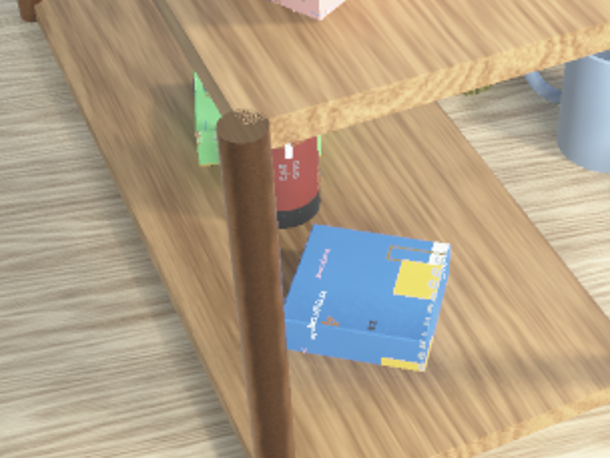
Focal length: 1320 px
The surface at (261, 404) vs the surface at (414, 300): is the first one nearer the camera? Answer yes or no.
yes
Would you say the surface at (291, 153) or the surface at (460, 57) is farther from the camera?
the surface at (291, 153)
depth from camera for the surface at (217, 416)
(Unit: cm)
73.7 cm
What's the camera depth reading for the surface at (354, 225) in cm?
82.1 cm
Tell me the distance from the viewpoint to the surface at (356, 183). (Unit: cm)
84.9 cm
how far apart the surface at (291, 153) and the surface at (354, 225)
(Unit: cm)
7.0 cm
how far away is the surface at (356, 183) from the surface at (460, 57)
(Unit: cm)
33.2 cm
